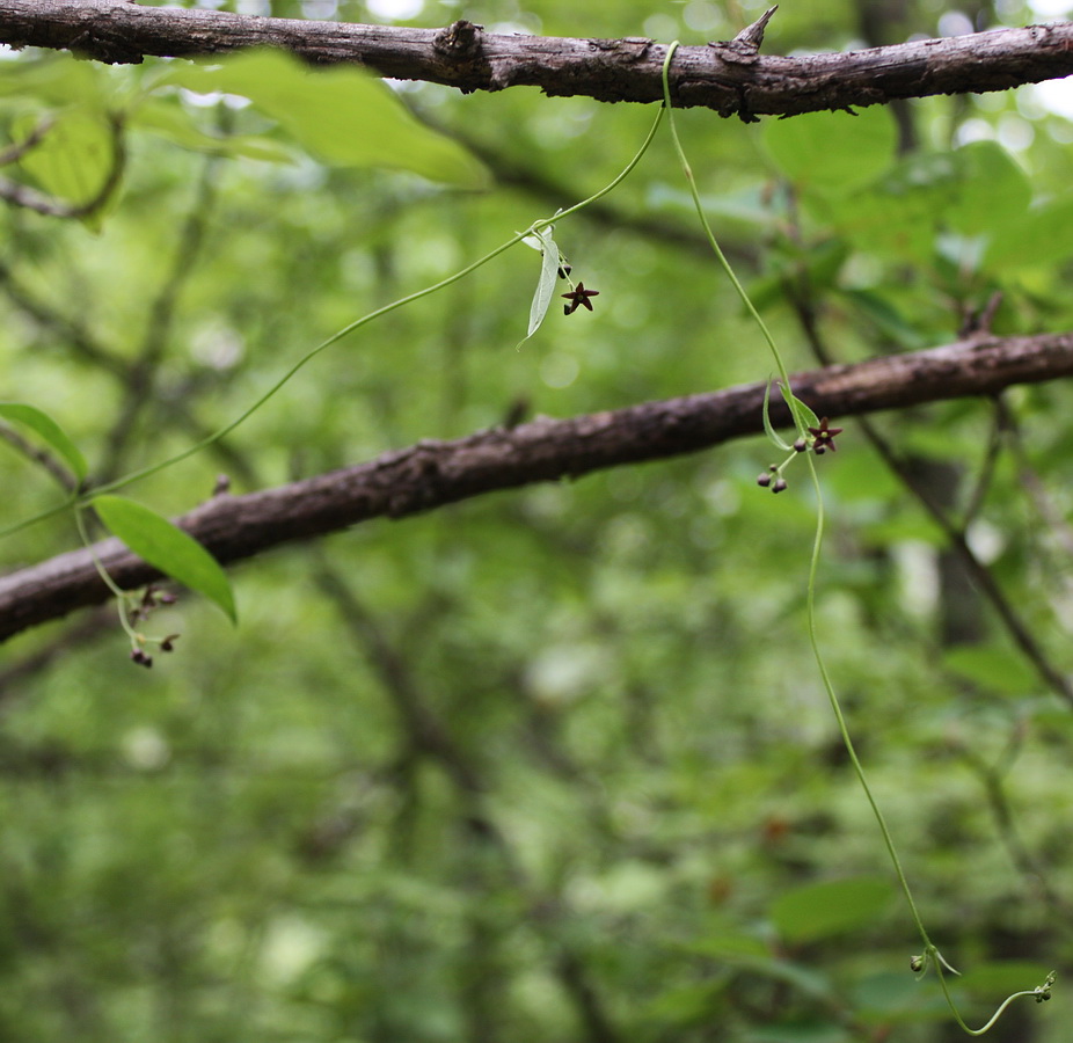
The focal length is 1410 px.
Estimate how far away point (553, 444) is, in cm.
46.8
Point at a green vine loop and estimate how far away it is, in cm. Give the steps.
Position in the image: (816, 555)
Opposite edges: (670, 48), (976, 1035)
Span in the image = √((976 − 670)² + (1035 − 48)²) = 1033 px
Actual span ≈ 26.5 cm
Depth = focal length × actual span / span in the image = 1410 × 26.5 / 1033 = 36.2 cm
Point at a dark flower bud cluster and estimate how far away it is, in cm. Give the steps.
Position in the image: (801, 445)
Opposite edges: (761, 487), (842, 428)
Span in the image = √((842 − 761)² + (487 − 428)²) = 100 px
Actual span ≈ 2.7 cm
Depth = focal length × actual span / span in the image = 1410 × 2.7 / 100 = 38.1 cm
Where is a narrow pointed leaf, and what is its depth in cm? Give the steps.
Position in the image: (167, 548)
Opposite edges: (95, 496), (236, 615)
Span in the image = √((236 − 95)² + (615 − 496)²) = 185 px
Actual span ≈ 5.1 cm
Depth = focal length × actual span / span in the image = 1410 × 5.1 / 185 = 38.9 cm
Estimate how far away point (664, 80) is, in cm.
33.8
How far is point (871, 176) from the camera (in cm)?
49.1
